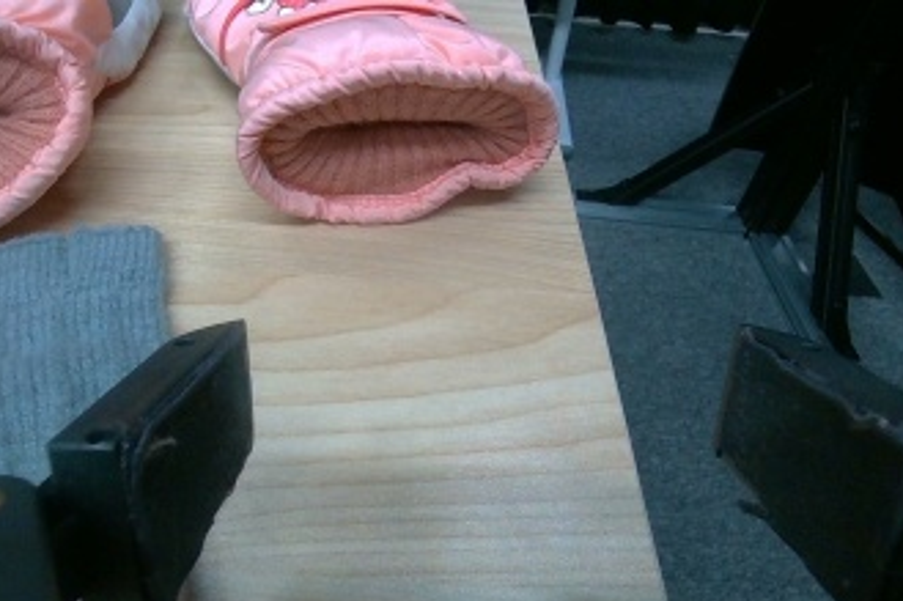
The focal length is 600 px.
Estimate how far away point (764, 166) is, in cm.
117.4
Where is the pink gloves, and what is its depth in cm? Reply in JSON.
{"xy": [393, 124], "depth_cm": 18.5}
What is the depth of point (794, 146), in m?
1.092
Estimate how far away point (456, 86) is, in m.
0.162
